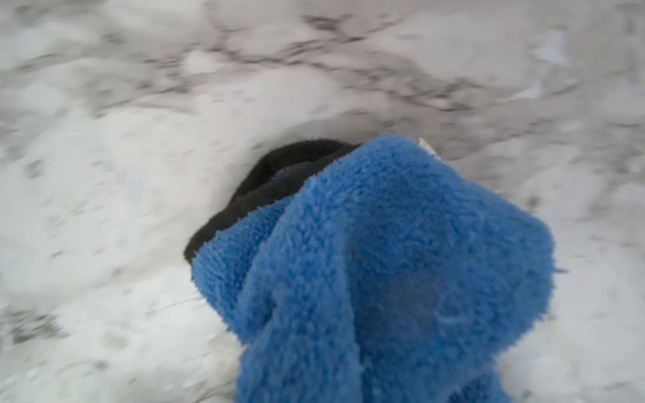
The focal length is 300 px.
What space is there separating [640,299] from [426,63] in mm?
117

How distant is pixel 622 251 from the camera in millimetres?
118

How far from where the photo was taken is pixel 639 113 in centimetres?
11.0

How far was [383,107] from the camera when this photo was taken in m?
0.114

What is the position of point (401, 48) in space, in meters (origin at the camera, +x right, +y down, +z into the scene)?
(0.030, -0.054, 0.110)

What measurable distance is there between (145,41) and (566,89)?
16.4 cm

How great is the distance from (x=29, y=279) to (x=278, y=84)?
14.7cm

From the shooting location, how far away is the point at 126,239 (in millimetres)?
129

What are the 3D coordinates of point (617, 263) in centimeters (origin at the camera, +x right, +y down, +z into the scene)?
(11.2, 2.2, 11.8)

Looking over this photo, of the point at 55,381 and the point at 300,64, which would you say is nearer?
the point at 300,64

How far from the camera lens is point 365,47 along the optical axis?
0.111m

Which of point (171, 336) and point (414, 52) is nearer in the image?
point (414, 52)

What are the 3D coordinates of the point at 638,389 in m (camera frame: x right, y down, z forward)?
(0.124, 0.068, 0.126)

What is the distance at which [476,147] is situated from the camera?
4.51 inches

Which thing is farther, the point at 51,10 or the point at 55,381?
the point at 55,381

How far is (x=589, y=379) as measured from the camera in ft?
0.415

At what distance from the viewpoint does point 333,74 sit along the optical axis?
4.46 inches

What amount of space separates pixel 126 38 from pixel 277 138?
0.074m

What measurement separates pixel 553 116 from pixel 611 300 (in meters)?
0.071

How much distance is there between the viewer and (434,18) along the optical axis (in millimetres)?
108

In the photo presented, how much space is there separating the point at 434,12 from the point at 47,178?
0.578ft
